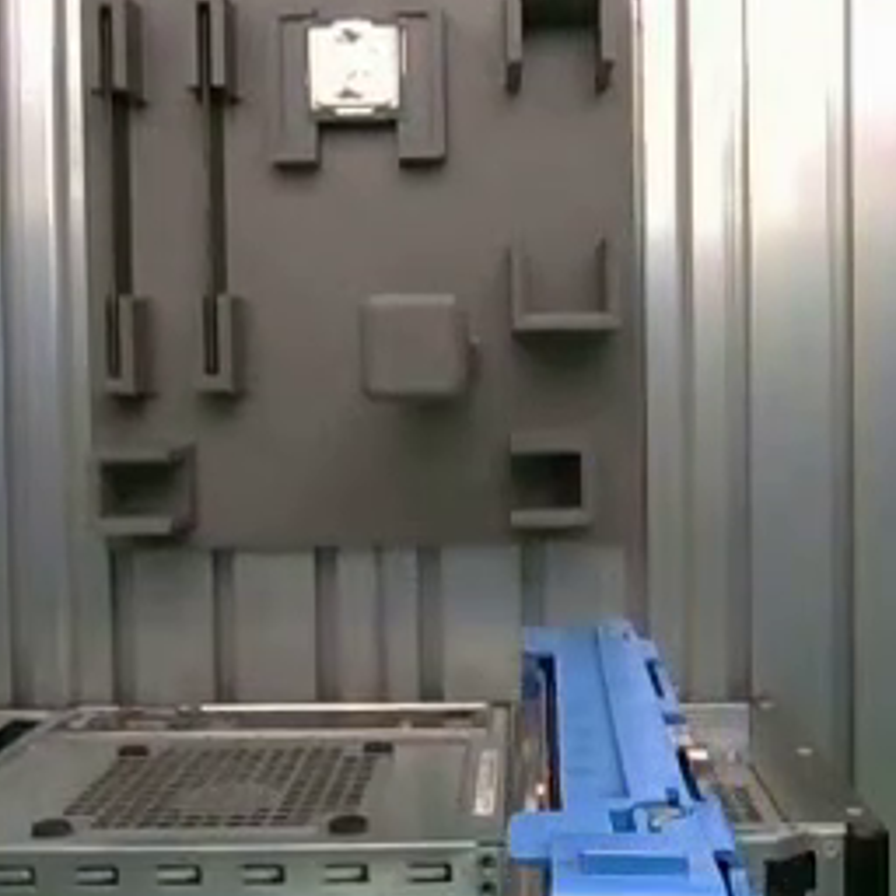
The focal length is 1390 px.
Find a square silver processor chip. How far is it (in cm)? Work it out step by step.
Location: (351, 54)
Opposite edges: (355, 22), (355, 117)
Size in pixels = 117 - 22 = 95 px
Actual size ≈ 3.4 cm
Depth = focal length * actual size / size in pixels = 1390 * 3.4 / 95 = 49.7 cm
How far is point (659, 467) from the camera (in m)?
0.532
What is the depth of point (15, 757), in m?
0.457
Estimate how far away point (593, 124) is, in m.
0.520
